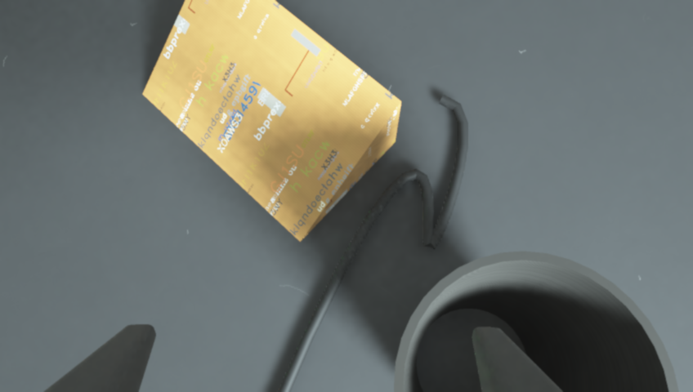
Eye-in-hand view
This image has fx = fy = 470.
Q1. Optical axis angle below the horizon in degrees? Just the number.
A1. 75

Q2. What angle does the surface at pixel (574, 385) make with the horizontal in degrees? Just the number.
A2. 82

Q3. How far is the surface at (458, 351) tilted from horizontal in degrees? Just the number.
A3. 0

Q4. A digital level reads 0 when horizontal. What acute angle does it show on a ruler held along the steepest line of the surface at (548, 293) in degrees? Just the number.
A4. 82

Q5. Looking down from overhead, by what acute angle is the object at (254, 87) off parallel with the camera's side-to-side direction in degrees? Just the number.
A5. 43

